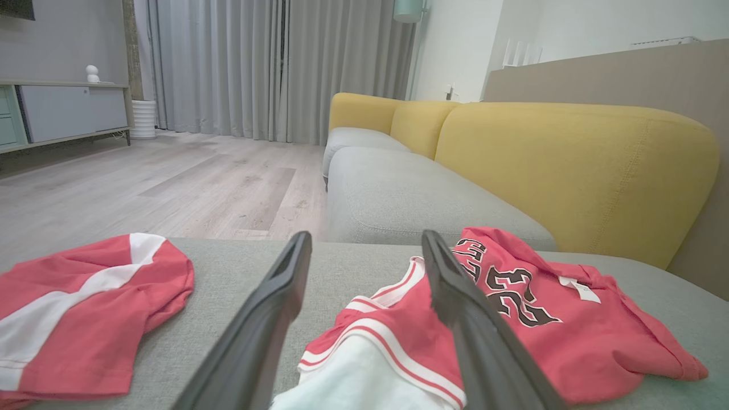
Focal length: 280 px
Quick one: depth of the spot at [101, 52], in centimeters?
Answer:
229.8 cm
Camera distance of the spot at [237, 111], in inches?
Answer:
130.6 in
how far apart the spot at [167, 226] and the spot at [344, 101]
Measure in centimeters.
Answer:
201.8 cm
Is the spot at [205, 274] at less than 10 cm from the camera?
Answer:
No
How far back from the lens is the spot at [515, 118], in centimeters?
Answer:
100.7 cm
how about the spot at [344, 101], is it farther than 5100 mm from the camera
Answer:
No
